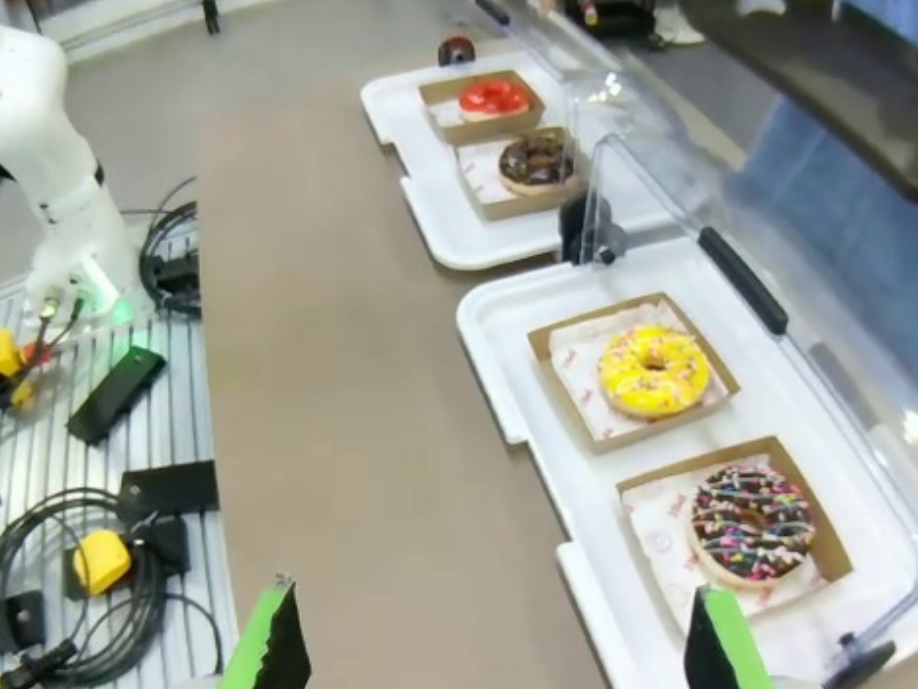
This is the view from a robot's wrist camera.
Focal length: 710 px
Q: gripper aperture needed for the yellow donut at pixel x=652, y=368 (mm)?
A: Probably around 92 millimeters.
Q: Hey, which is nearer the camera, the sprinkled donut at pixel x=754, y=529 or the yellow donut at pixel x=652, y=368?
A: The sprinkled donut is in front.
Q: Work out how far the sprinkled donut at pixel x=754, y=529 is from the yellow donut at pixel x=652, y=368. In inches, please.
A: Somewhere around 6.9 inches.
